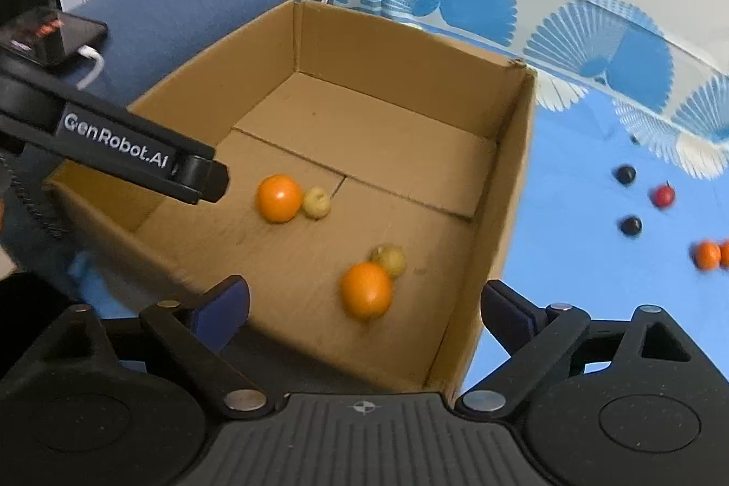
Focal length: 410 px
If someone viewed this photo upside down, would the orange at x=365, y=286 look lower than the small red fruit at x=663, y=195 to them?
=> no
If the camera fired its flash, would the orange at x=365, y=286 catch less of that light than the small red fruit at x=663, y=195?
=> no
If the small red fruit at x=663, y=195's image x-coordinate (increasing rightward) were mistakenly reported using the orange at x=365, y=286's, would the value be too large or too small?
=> too small
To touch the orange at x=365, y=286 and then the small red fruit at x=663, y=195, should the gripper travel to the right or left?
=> right
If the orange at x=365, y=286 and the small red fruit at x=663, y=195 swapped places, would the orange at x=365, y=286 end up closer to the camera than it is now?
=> no
